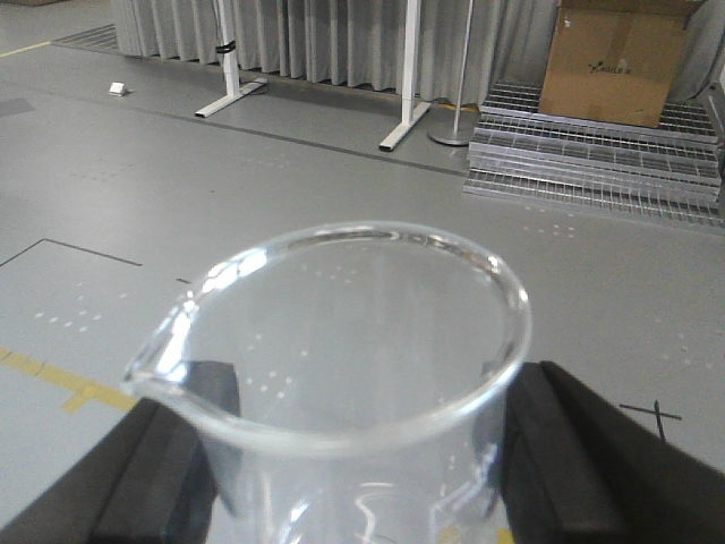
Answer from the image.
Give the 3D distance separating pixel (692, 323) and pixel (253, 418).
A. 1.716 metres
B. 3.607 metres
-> A
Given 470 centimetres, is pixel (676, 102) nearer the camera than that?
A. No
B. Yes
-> B
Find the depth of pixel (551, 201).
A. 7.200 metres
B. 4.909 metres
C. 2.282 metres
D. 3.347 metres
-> C
